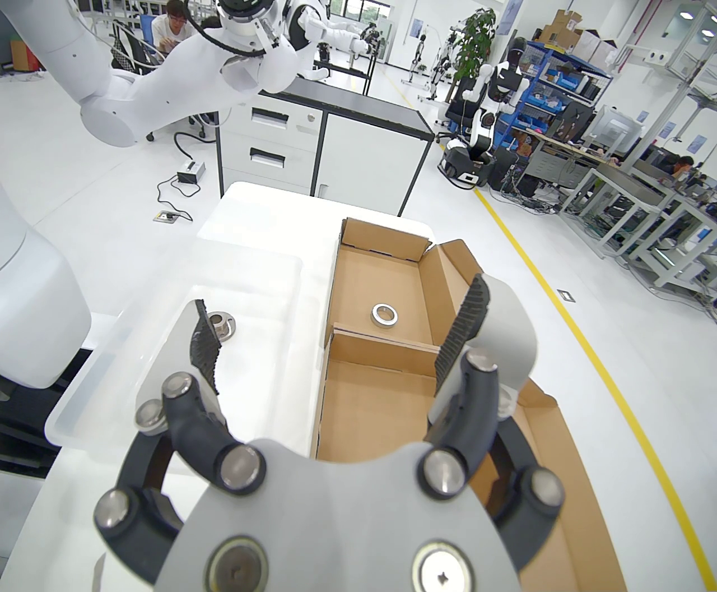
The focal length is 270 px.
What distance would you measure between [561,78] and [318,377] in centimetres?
619.2

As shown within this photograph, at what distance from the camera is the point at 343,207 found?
0.78 meters

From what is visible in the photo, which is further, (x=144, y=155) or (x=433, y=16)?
(x=433, y=16)

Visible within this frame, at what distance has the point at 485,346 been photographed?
0.08 metres

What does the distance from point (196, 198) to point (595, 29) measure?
584.3 cm

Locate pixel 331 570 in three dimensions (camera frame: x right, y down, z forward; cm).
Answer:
(-0.2, 5.0, 4.4)

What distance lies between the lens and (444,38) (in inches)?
197.58

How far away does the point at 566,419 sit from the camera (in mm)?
1333

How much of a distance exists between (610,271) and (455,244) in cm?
327.1

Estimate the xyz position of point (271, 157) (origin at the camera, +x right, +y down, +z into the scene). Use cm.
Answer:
(-28.3, -48.2, 101.6)

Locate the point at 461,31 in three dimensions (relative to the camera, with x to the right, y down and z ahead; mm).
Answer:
(1907, -4156, 4134)

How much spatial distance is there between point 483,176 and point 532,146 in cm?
132.8

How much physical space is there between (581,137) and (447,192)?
2296 mm

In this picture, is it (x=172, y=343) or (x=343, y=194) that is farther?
(x=343, y=194)

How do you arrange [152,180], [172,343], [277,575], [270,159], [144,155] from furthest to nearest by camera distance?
[144,155]
[152,180]
[270,159]
[172,343]
[277,575]

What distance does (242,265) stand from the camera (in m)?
0.47

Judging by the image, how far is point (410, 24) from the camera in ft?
16.43

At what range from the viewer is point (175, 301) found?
43.6 centimetres

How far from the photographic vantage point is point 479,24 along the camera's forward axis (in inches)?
157.27

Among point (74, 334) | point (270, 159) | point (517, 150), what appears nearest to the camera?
point (74, 334)

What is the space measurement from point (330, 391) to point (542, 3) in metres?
6.15

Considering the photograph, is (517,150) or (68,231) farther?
(517,150)

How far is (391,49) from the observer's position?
531.8cm
